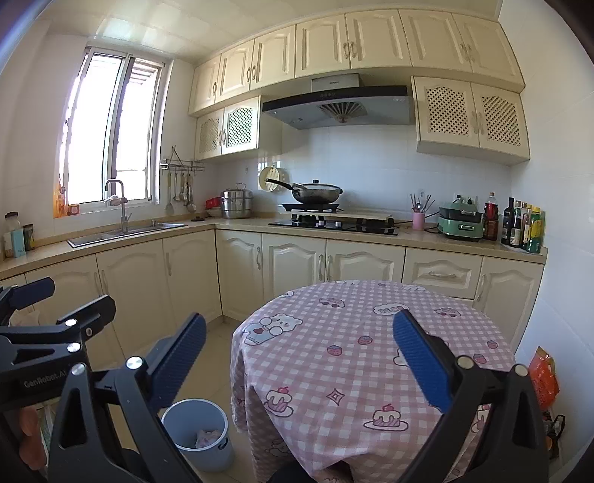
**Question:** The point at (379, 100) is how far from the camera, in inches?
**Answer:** Depth: 41.7 inches.

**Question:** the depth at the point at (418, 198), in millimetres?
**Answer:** Around 1438 millimetres.

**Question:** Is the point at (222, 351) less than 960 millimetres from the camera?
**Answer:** Nope

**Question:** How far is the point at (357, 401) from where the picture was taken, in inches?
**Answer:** Somewhere near 9.7 inches.

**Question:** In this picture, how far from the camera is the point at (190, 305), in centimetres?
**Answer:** Looks like 139.9 centimetres.

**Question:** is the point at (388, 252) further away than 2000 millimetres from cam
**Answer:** Nope

